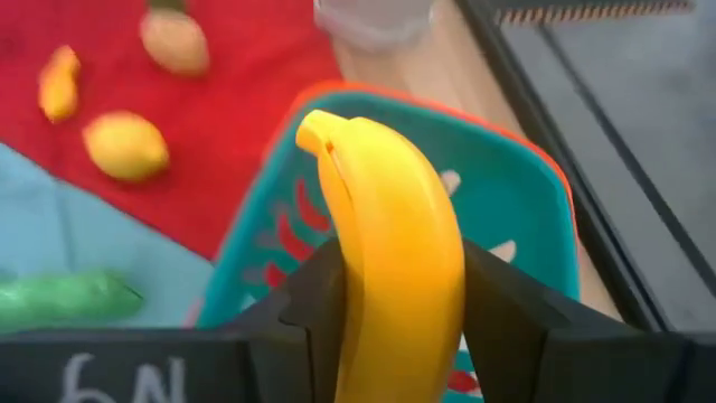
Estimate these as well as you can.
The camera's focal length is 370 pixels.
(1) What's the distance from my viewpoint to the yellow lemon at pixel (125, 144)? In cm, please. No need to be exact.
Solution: About 24 cm
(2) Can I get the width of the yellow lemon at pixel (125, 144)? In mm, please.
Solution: About 46 mm
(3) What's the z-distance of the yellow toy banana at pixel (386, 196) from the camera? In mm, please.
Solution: About 91 mm
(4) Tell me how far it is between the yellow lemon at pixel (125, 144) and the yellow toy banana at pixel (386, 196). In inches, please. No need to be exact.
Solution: About 9 in
